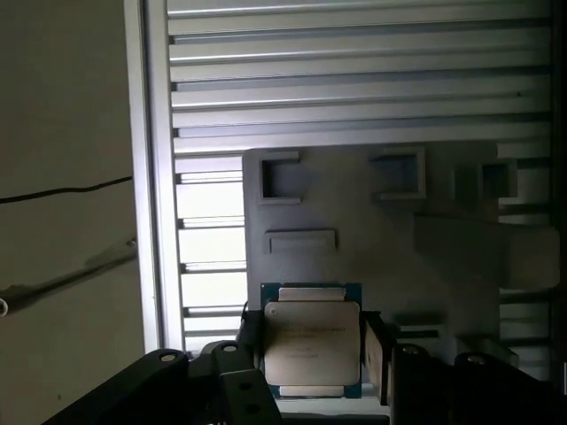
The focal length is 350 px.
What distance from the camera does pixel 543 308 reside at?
306 millimetres

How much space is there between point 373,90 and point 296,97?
0.217 feet

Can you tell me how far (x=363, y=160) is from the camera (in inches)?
11.65

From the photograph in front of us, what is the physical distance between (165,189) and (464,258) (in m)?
0.238

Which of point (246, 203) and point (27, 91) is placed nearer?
point (246, 203)

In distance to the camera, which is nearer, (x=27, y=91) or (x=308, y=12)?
(x=308, y=12)

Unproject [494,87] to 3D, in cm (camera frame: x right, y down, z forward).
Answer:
(18.0, -11.1, 29.7)

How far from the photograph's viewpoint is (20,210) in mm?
1122

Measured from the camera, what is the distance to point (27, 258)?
3.701 ft

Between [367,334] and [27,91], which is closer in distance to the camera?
[367,334]

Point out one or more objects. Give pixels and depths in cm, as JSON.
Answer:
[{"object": "cpu", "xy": [312, 340], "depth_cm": 15.4}]

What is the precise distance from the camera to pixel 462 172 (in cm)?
28.2

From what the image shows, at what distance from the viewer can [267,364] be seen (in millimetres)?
156

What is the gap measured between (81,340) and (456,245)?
4.154ft

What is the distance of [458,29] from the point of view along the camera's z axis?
0.295m

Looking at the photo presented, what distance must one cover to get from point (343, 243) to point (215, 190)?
119 millimetres

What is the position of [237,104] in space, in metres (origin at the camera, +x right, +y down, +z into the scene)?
(-0.040, -0.097, 0.301)

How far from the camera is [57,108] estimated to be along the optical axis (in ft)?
3.642
